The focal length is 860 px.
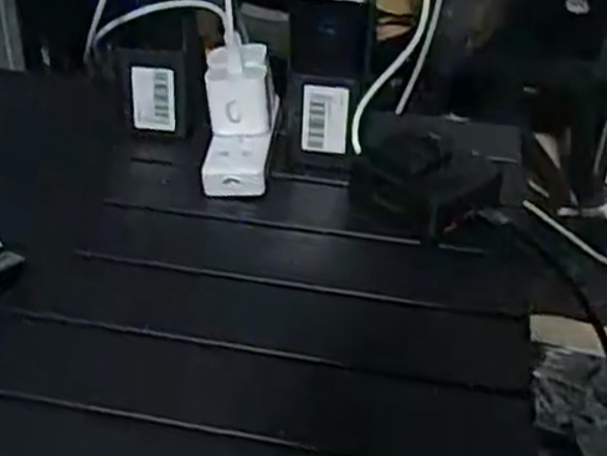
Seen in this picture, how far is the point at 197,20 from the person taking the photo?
1.973 ft

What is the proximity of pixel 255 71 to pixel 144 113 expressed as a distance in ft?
0.310

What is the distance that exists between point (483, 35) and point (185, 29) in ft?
2.464

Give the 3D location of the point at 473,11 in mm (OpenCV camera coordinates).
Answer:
(240, -306, 1212)

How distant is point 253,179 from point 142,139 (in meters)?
0.128

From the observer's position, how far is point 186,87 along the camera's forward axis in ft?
2.064

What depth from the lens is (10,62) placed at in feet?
4.316

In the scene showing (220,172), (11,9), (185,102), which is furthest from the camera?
(11,9)

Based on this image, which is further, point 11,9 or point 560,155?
point 560,155

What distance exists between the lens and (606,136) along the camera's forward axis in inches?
57.62

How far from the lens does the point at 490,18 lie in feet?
4.027

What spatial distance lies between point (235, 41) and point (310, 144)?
3.56 inches

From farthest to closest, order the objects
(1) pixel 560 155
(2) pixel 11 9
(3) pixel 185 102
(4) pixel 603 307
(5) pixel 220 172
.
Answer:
(1) pixel 560 155 → (2) pixel 11 9 → (4) pixel 603 307 → (3) pixel 185 102 → (5) pixel 220 172

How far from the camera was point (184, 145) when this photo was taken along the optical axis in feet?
2.162

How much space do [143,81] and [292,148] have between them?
119mm

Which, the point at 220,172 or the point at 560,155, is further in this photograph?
the point at 560,155

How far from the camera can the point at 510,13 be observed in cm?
122.7

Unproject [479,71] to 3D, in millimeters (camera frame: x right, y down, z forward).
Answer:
(270, -241, 1322)

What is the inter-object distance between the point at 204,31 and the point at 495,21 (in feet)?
2.404

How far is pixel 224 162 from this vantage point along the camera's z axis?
58.3cm

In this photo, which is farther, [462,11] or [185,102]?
[462,11]

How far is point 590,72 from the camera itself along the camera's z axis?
4.582 ft

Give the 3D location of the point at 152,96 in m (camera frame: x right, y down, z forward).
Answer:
(-0.110, -0.096, 0.620)
